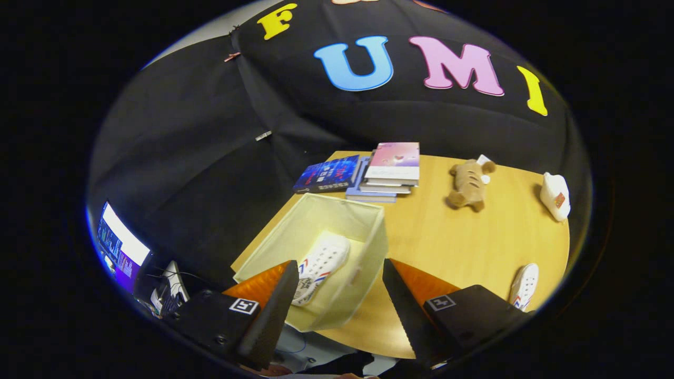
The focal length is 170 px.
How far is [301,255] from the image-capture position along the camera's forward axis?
438mm

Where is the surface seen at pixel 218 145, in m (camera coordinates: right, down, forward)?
(-0.674, -0.320, 0.736)

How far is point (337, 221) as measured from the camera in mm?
424

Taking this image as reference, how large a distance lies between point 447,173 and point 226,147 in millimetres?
1097

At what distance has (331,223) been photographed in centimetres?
44.4

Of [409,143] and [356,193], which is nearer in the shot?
[356,193]

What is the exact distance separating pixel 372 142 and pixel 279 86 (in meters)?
0.665

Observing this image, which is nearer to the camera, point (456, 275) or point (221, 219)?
point (456, 275)

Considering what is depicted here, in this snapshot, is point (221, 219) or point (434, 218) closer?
point (434, 218)

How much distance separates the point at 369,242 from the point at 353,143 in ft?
2.492

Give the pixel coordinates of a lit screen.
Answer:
(120, 246)

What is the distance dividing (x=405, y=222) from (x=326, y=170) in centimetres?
39.9

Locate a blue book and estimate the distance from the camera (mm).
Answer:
[327,175], 665 mm

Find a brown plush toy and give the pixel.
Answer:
(468,183)

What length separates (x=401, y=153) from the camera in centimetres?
57.1

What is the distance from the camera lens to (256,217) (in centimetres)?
98.3

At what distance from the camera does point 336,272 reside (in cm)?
39.1

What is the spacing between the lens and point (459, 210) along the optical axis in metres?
0.427

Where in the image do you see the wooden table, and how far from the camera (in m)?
(463, 242), 0.344 m

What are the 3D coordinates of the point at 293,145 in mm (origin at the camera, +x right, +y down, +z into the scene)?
(-313, -379, 1053)

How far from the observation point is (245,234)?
92.1 cm
